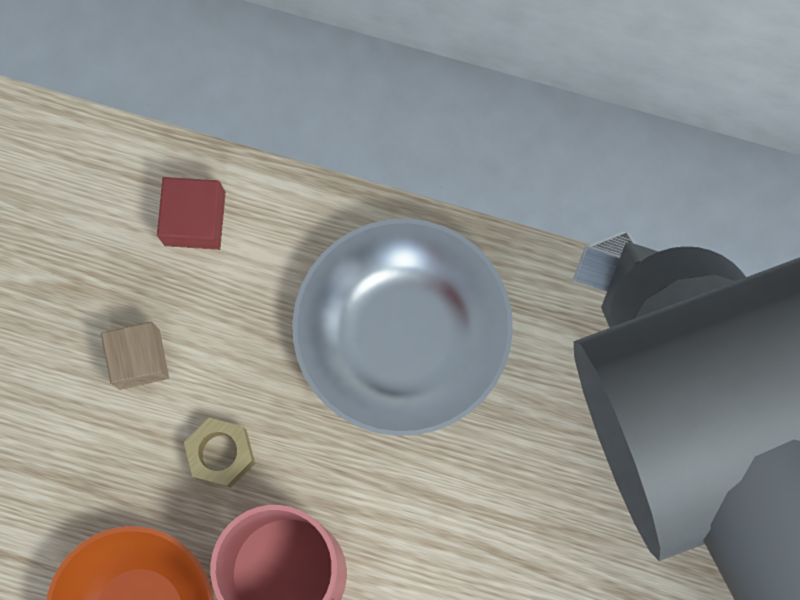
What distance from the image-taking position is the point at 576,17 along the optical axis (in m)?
1.822

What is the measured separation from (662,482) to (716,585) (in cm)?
48.8

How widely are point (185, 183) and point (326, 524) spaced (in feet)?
0.768

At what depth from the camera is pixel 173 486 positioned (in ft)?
3.883

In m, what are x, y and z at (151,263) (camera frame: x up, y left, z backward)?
(0.024, 0.162, -1.210)

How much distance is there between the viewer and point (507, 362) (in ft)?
3.905

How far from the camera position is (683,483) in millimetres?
696

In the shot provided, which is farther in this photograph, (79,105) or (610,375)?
(79,105)

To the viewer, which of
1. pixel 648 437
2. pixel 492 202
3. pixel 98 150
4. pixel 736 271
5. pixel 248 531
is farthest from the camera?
pixel 492 202

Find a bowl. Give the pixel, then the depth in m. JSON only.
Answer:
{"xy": [402, 327], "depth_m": 1.193}

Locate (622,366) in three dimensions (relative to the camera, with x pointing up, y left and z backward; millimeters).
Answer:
(-25, -84, -706)

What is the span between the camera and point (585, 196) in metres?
2.037

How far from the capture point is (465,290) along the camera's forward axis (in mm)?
1189

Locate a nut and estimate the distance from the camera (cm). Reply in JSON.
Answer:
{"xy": [202, 439], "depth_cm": 116.8}

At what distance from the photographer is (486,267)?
1.170m

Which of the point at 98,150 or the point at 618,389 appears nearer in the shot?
the point at 618,389

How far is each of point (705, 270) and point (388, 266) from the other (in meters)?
0.410

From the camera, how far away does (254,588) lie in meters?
1.166

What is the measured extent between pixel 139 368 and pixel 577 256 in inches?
11.37
